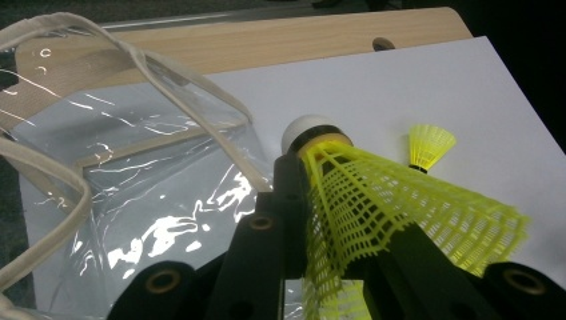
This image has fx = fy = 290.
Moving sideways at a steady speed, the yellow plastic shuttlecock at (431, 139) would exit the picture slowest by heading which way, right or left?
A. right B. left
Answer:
B
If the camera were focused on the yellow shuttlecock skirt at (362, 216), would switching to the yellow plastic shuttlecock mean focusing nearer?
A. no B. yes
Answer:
A
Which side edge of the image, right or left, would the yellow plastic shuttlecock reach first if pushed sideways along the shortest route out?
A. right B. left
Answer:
A
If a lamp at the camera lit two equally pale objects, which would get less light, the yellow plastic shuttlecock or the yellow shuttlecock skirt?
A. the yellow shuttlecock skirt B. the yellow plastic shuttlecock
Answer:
B
